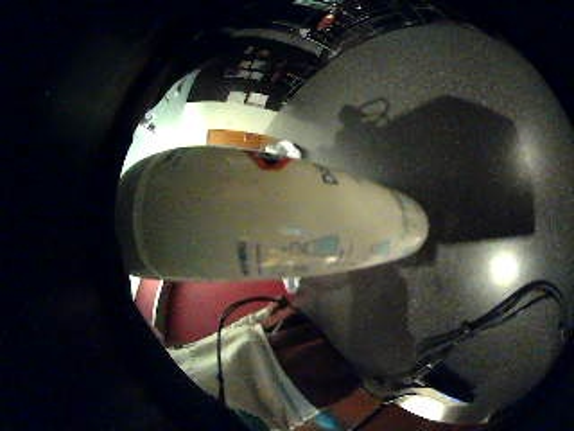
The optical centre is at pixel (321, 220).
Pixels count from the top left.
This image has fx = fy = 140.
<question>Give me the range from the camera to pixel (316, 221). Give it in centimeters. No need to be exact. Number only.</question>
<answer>4</answer>
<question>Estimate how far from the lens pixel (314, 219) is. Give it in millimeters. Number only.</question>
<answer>42</answer>
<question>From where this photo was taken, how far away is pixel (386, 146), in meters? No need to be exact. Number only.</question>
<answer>0.13</answer>
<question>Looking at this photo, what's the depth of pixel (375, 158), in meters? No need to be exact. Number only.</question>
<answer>0.14</answer>
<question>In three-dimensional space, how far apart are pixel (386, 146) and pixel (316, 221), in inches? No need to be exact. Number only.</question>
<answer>5</answer>
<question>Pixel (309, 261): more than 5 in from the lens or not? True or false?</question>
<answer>false</answer>
